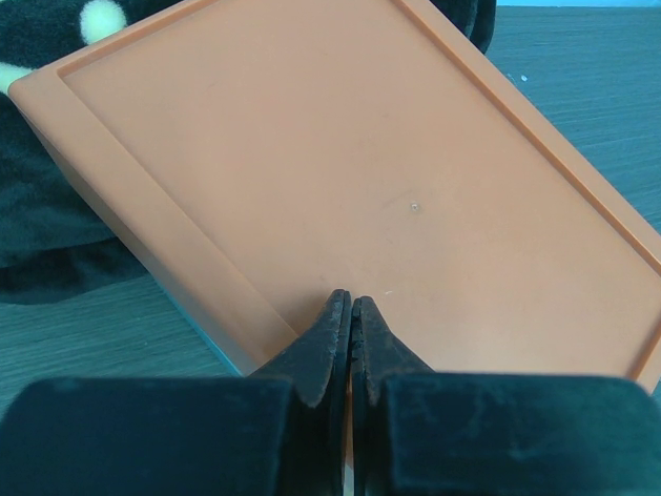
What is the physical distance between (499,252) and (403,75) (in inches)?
3.24

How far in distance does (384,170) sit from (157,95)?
0.084 m

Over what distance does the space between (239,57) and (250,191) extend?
0.182 feet

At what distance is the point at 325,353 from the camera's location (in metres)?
0.091

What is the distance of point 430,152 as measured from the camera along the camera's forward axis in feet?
0.581

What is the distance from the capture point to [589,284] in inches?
6.89

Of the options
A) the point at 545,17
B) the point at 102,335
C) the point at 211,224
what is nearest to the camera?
the point at 211,224

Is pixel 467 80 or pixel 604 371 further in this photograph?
pixel 467 80

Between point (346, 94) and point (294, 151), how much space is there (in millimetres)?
34

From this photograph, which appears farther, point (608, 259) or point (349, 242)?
point (608, 259)

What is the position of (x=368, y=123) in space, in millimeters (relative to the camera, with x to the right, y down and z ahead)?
(15, -48, 175)

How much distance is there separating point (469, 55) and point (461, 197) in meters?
0.067

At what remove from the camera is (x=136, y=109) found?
0.515 ft

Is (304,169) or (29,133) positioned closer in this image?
(304,169)

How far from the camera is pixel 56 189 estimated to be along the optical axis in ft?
0.804

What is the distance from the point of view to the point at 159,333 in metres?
0.339

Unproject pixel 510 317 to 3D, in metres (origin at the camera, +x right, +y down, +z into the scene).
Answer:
(0.066, 0.026, 0.163)

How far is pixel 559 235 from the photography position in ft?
0.587

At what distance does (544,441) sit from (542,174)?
0.178 meters

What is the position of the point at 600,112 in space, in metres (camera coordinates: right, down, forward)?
(0.324, -0.162, 0.525)

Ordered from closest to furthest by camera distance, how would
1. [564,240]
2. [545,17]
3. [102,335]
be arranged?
[564,240] → [102,335] → [545,17]

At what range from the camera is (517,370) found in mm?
157

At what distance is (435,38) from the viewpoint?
0.193 m
